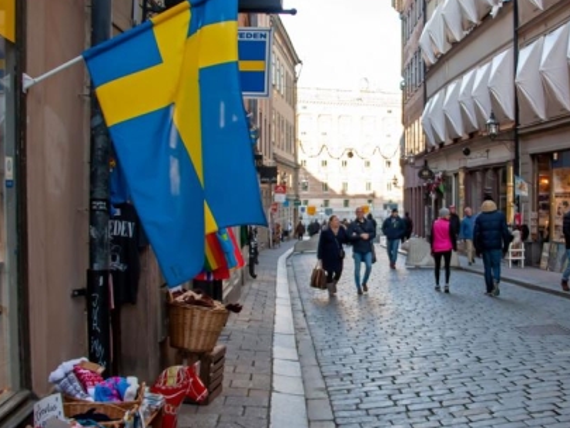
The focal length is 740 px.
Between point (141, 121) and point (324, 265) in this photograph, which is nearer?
point (141, 121)

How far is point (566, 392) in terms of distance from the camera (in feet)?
21.1

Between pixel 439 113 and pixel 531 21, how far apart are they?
10.7 m

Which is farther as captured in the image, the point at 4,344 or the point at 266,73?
the point at 266,73

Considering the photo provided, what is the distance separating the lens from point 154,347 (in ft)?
20.9

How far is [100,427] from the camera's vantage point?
380cm

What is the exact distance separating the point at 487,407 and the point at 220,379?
2288 millimetres

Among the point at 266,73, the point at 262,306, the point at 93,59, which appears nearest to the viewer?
the point at 93,59

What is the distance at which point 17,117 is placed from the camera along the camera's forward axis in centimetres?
429

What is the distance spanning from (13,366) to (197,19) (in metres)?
2.28

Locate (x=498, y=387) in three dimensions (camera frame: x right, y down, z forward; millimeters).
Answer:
(1974, 1604, 6735)

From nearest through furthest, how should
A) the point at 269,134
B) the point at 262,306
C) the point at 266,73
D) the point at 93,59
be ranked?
the point at 93,59 < the point at 266,73 < the point at 262,306 < the point at 269,134

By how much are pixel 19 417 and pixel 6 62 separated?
1968 millimetres

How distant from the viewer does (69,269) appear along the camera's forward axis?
506 cm

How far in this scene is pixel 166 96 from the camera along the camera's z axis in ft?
14.1

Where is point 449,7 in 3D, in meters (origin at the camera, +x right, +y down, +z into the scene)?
(6.64, -8.32, 29.50)

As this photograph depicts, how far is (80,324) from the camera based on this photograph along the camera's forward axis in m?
5.28

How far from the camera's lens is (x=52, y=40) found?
478cm

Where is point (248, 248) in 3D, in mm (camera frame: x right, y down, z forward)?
(-905, 858, 18501)

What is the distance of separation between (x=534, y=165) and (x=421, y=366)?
1636cm

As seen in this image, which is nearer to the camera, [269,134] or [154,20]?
[154,20]

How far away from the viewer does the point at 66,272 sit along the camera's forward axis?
5009mm

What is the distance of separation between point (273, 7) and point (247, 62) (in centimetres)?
265
